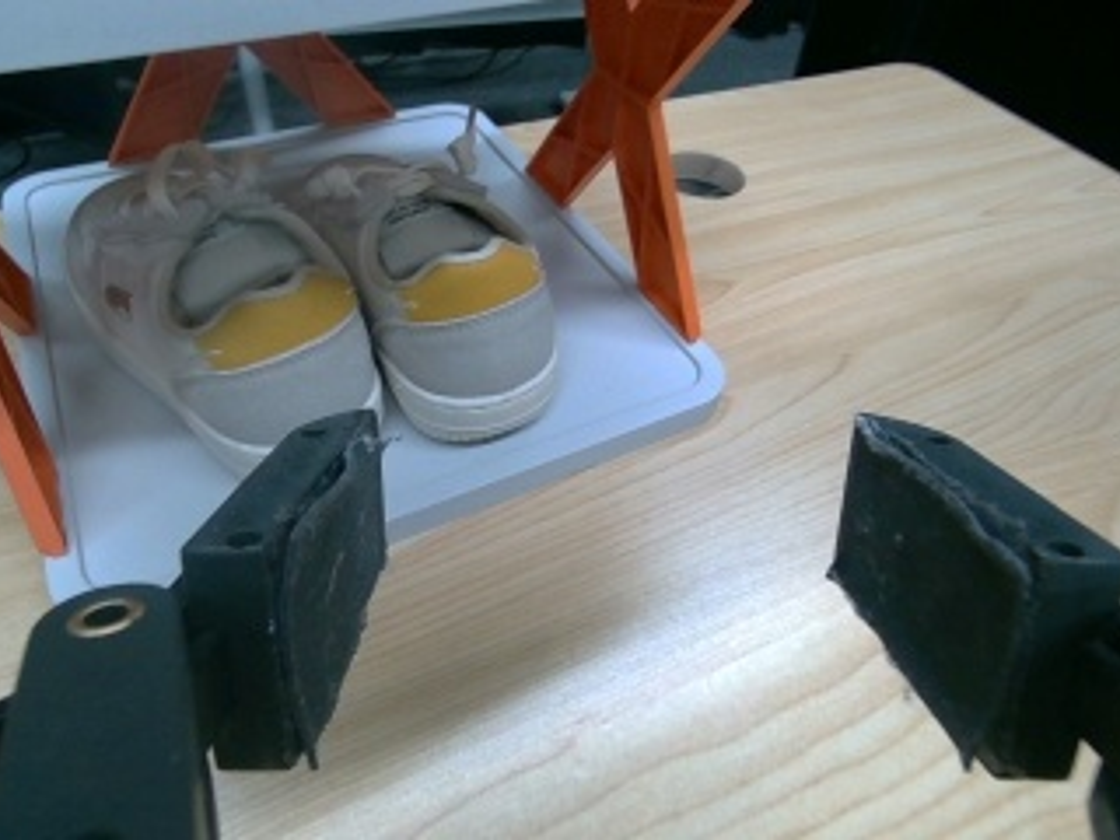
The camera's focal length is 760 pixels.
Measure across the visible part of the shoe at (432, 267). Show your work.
Real size ≈ 10.8 cm
Edges: (371, 160), (523, 424)
Apparent size = √((523 − 371)² + (424 − 160)²) = 305 px
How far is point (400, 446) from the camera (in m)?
0.267
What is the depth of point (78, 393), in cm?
27.3
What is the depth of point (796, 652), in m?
0.233
